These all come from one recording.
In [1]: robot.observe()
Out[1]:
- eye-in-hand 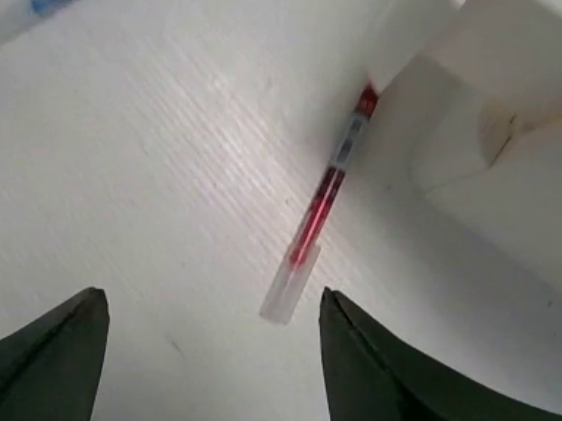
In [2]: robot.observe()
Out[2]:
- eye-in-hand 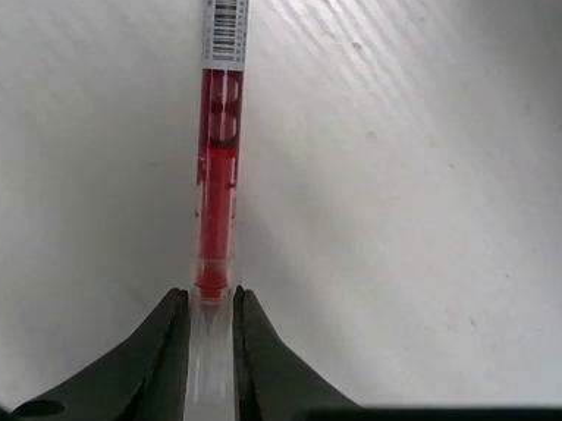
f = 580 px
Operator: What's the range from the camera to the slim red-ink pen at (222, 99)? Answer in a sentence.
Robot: The depth is 0.148m.
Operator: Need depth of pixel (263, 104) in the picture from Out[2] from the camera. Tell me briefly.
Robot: Approximately 0.153m.
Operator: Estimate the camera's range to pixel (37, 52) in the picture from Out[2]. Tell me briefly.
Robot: 0.144m or so.
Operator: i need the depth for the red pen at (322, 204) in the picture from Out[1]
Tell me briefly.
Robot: Estimated at 0.296m.
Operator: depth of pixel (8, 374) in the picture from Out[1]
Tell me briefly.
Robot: Maybe 0.085m.
